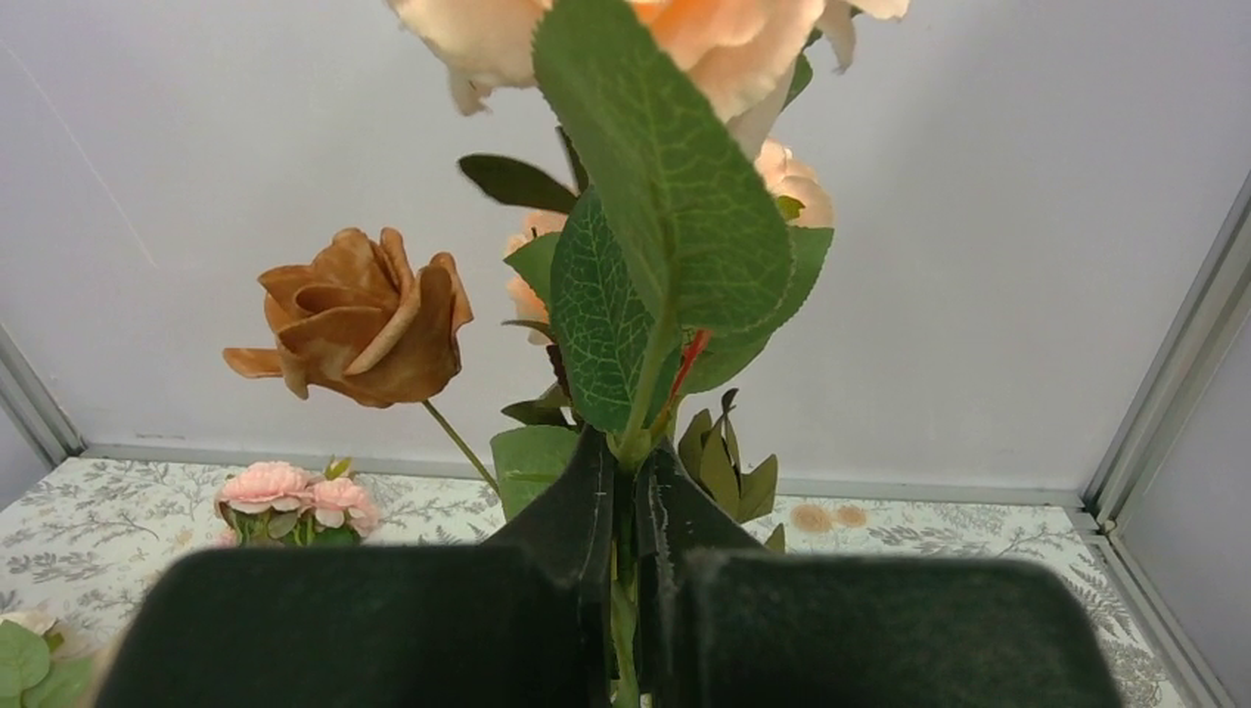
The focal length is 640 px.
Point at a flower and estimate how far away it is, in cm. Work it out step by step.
Position in the image: (341, 502)
Opposite edges: (311, 495), (379, 514)
Span in the image = sqrt((379 - 311)^2 + (514 - 495)^2) = 71 px
Actual span ≈ 6.5 cm
Depth = focal length * actual span / span in the image = 640 * 6.5 / 71 = 58.6 cm
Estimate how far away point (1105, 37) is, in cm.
44.6
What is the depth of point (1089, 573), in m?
0.57
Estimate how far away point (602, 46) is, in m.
0.06
